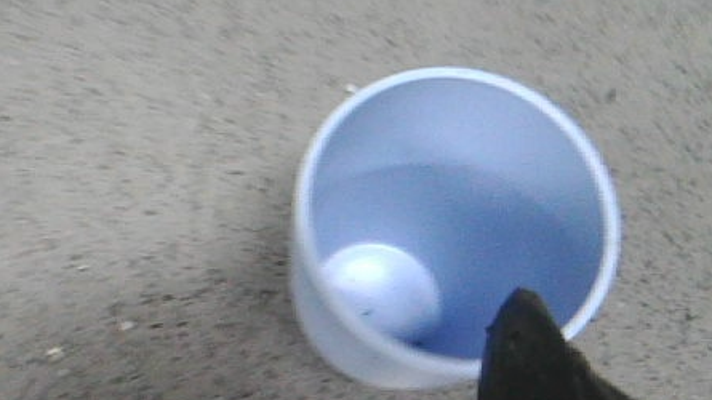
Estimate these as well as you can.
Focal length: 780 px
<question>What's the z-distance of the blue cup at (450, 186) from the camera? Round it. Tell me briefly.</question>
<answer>The camera is separated from the blue cup at (450, 186) by 25 centimeters.</answer>
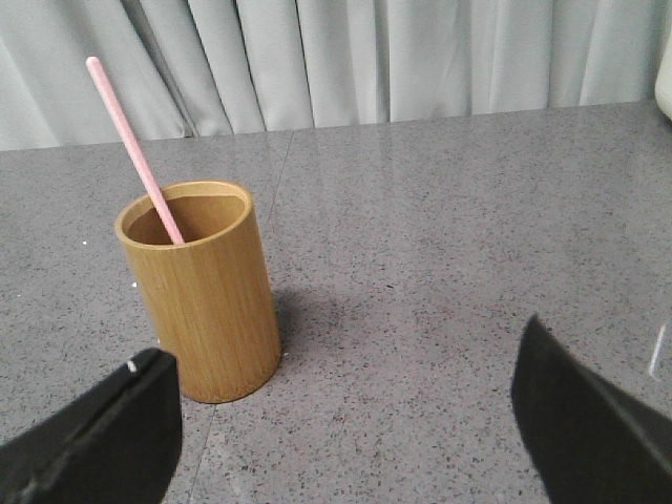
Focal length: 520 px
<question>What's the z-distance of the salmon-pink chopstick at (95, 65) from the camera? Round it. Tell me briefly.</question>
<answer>The camera is separated from the salmon-pink chopstick at (95, 65) by 31 centimeters.</answer>
